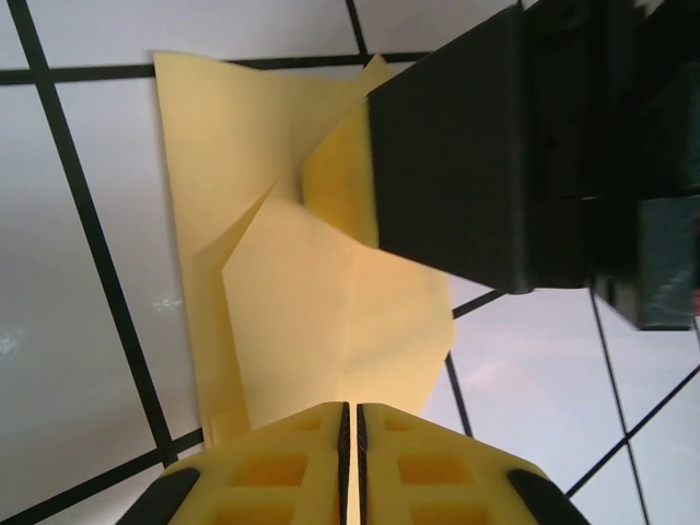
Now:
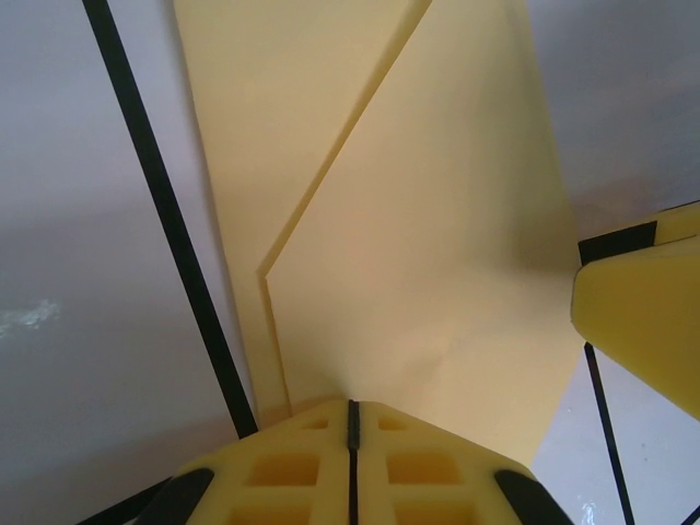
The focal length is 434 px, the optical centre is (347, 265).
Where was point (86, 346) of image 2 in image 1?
[38, 372]
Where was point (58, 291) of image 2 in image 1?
[18, 331]
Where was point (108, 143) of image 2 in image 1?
[64, 223]
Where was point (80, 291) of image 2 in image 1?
[35, 331]
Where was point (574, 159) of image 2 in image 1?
hidden
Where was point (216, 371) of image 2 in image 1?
[139, 392]
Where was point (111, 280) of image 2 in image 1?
[60, 323]
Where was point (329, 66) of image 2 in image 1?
[237, 163]
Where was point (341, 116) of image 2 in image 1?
[245, 200]
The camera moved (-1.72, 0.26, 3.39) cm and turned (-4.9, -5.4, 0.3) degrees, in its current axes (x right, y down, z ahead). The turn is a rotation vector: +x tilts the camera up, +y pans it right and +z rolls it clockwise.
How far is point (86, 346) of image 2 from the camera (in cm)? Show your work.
In image 1: (38, 372)
Lens distortion: small
With the camera's turn undone = (38, 372) rotated by (4.9, 5.4, -0.3) degrees = (101, 330)
Disparity in y = 330 - 346 = -16 px
Pixels from centre = 330 - 265 = 65 px
Depth = (focal length * move down - pixels from centre * move ahead) / disparity = (434 * 0.26 - 65 * 3.39) / (-16) = (112.84 - 220.35) / (-16) = -107.51 / (-16) = 6.7 cm
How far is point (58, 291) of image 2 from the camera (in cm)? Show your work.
In image 1: (18, 331)
Lens distortion: small
With the camera's turn undone = (18, 331) rotated by (4.9, 5.4, -0.3) degrees = (81, 292)
Disparity in x = 81 - 58 = 23 px
Pixels from centre = 81 - 347 = -266 px
Depth = (focal length * move right - pixels from centre * move ahead) / disparity = (434 * (-1.72) - (-266) * 3.39) / 23 = (-746.48 - (-901.74)) / 23 = 155.26 / 23 = 6.8 cm
